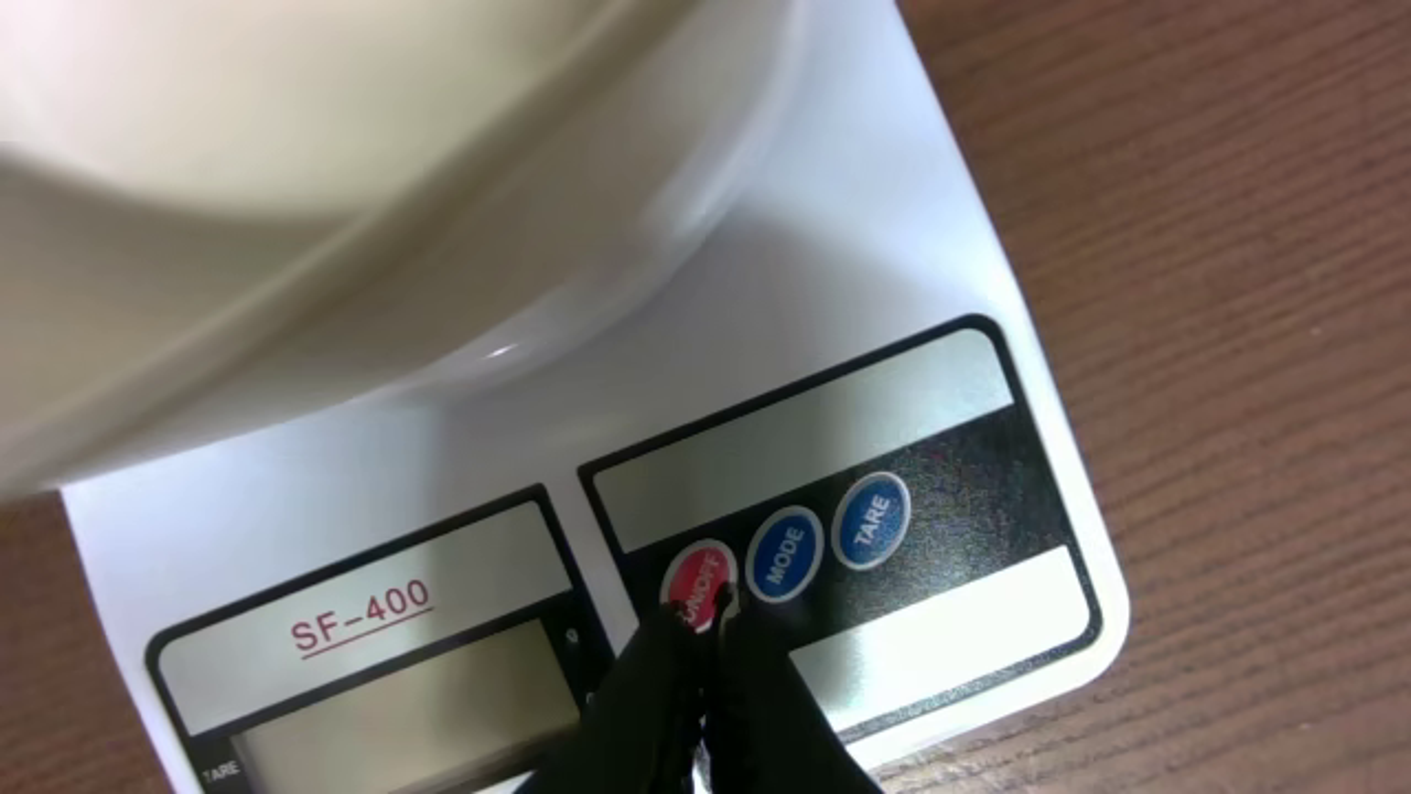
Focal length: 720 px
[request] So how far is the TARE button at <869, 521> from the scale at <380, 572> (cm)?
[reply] About 7.6 cm
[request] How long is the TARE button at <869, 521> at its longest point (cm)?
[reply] About 1.6 cm
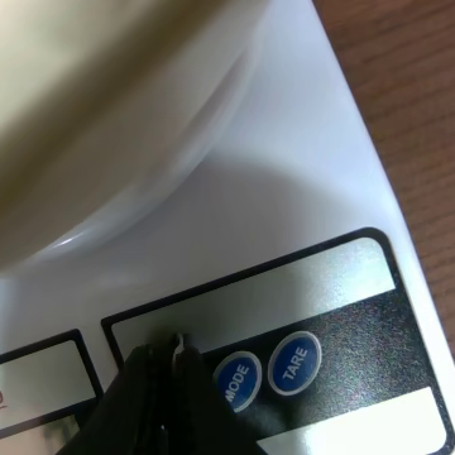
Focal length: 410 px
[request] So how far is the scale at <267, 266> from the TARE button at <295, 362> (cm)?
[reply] About 2.3 cm
